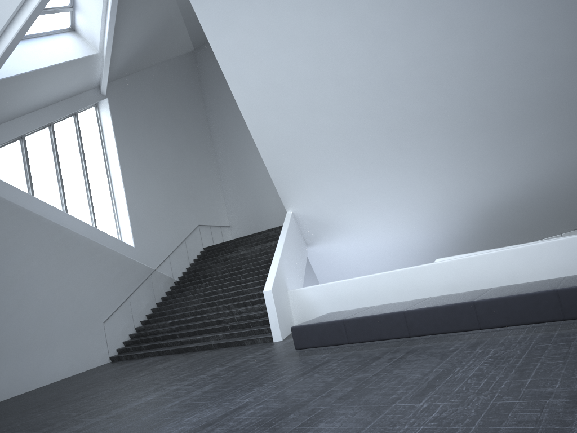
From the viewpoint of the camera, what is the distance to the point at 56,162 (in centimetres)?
1658

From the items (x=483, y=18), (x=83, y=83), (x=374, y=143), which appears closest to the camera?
(x=483, y=18)

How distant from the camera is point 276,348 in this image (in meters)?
11.1

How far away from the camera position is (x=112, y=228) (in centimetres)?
1861

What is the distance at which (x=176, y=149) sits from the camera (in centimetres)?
2325

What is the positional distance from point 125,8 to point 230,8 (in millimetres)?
5271

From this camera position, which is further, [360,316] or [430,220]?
[430,220]

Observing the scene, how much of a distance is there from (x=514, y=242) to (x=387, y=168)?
456 centimetres

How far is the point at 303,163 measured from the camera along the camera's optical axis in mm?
15555

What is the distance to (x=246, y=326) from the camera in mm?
13683

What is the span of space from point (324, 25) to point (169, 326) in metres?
10.7

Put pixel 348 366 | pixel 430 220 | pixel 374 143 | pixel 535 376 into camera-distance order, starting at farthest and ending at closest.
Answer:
pixel 430 220 → pixel 374 143 → pixel 348 366 → pixel 535 376

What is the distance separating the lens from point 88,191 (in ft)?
58.0

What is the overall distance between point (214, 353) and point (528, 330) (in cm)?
771

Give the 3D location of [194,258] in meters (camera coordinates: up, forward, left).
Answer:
(-1.88, 22.43, 4.24)

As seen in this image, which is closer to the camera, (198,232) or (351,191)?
(351,191)

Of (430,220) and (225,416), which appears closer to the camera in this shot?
(225,416)

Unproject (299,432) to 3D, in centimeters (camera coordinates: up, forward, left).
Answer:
(-215, 497, -11)

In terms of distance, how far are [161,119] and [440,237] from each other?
13500 millimetres

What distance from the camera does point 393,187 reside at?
1493 cm

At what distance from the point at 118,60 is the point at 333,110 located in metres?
9.54

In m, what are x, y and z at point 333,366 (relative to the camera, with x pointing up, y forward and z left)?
(-2.34, 7.80, -0.70)

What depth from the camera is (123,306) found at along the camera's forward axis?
676 inches
